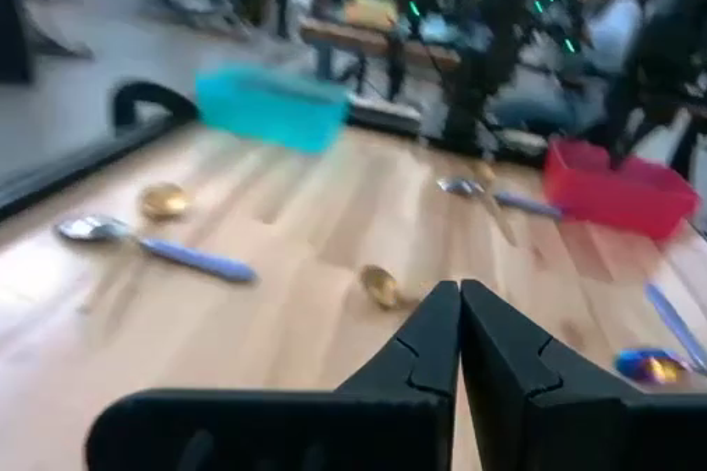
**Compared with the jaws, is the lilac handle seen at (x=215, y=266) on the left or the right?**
left

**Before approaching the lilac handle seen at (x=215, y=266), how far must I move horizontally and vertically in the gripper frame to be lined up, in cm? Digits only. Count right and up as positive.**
-17.5, -9.9

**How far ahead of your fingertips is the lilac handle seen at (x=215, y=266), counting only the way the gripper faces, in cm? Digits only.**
22.8

